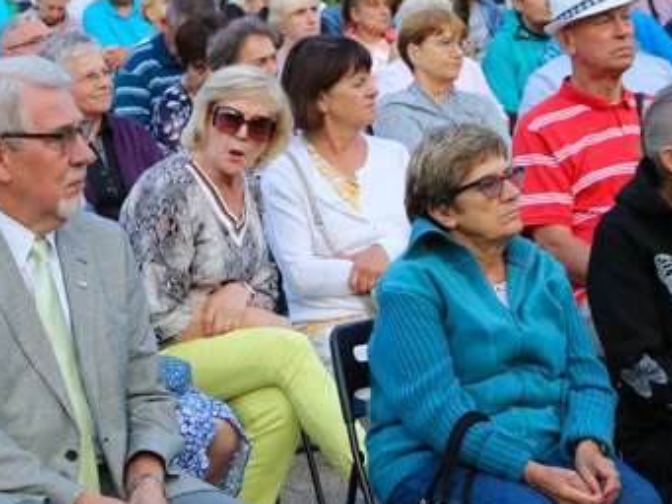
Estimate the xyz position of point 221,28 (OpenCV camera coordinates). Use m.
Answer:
(-0.46, -0.90, 7.63)

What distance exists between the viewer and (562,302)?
4.67 meters

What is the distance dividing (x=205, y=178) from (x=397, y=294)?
1331 millimetres

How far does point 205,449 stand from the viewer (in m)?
5.06

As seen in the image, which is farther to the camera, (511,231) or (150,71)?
(150,71)

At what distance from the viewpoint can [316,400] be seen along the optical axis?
5.36 metres

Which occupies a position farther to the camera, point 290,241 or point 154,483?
point 290,241

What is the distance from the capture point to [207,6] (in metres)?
8.38

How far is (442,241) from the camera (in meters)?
4.58

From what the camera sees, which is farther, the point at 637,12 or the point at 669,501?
the point at 637,12

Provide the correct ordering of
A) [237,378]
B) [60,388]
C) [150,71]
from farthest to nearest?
[150,71] → [237,378] → [60,388]

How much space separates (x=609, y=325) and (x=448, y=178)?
579 mm

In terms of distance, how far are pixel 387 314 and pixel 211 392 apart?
1.08 m

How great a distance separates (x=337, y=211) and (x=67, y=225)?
5.91ft

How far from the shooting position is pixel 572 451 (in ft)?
14.8

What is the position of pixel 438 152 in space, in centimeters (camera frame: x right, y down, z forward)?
(25, -24, 459)

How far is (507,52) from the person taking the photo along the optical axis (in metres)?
9.33

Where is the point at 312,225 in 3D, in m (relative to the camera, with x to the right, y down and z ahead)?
(-0.07, -0.08, 5.99)

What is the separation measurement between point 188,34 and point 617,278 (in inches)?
132

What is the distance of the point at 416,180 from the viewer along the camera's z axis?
4628mm

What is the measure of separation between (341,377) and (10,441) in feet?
3.41

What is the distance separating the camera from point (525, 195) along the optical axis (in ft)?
20.1

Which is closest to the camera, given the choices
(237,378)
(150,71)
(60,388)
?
(60,388)
